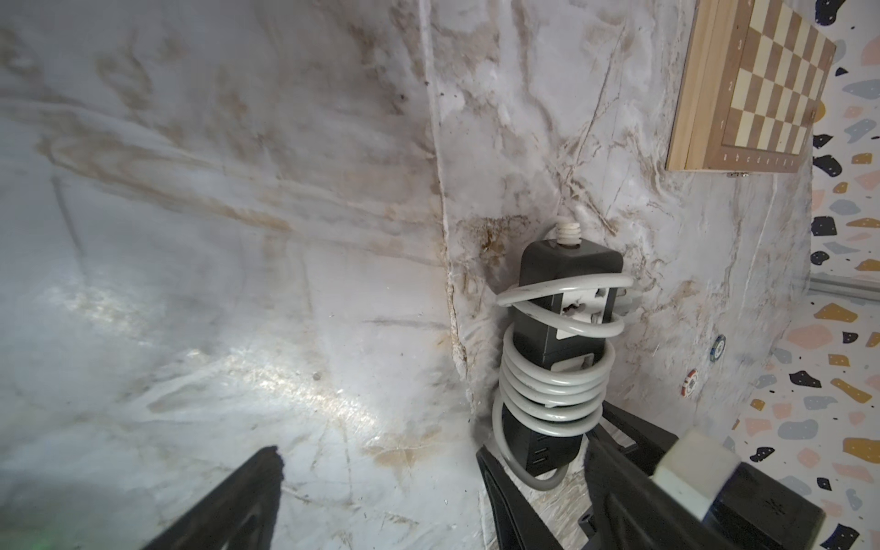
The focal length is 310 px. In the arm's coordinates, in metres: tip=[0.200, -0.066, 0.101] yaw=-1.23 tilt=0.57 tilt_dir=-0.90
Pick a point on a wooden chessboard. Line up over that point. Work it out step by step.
Wooden chessboard: pixel (759, 56)
Going straight down, the gripper lands at: (347, 338)
Offset right in the image: about 0.348 m
Offset up in the image: about 0.171 m
Image right, in the arm's axes = (cos(yaw), sin(yaw)) = (cos(-1.23), sin(-1.23)) = (0.334, -0.942)
Image up, in the arm's axes = (-sin(yaw), cos(yaw)) = (0.942, 0.334)
Move = offset right * image right + offset up * image up = 0.348 * (0.334, -0.942) + 0.171 * (0.942, 0.334) = (0.277, -0.271) m
New position = tip + move = (0.200, -0.066) + (0.277, -0.271) = (0.477, -0.337) m
Distance to move = sqrt(0.277^2 + (-0.271)^2) = 0.388 m
Lined up already (within 0.02 m)? 0.388 >= 0.02, so no
